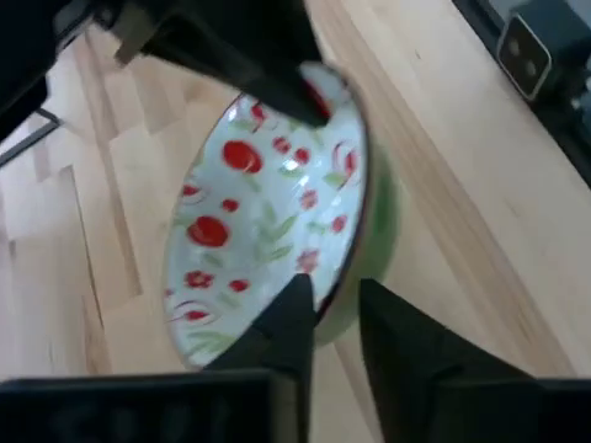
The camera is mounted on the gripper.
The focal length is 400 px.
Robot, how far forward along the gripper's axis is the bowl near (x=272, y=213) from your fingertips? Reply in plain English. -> Looking down the gripper's axis, the fingertips are behind the bowl near (x=272, y=213) by 74 mm.
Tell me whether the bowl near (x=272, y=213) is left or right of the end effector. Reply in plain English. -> The bowl near (x=272, y=213) is positioned to the gripper's left.
